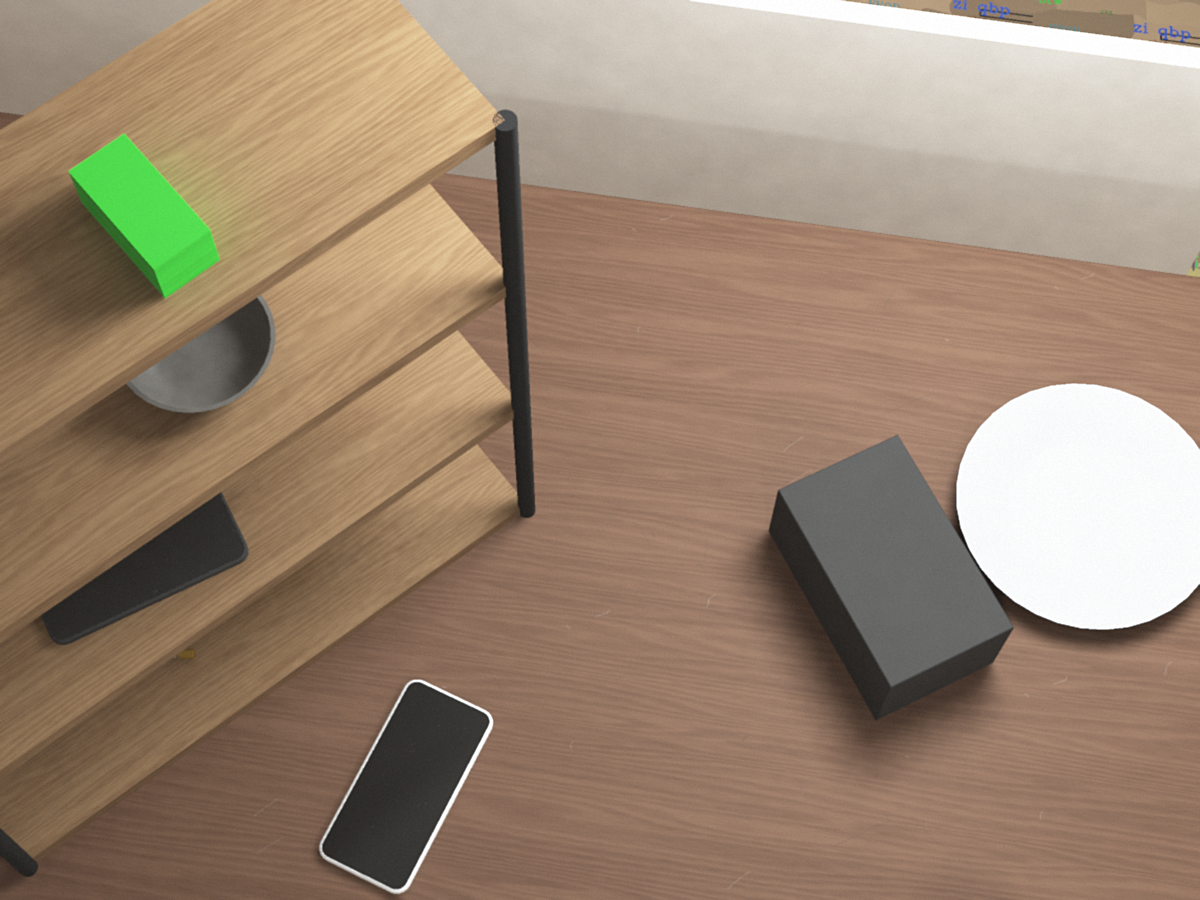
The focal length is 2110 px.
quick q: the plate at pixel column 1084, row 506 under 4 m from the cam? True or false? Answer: true
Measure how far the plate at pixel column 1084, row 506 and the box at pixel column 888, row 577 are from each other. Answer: It's about 0.22 m.
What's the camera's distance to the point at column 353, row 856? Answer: It's 1.64 m away.
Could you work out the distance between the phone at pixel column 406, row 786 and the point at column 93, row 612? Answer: Roughly 0.30 m in a straight line.
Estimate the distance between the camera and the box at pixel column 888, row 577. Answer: 1.65 m from the camera.
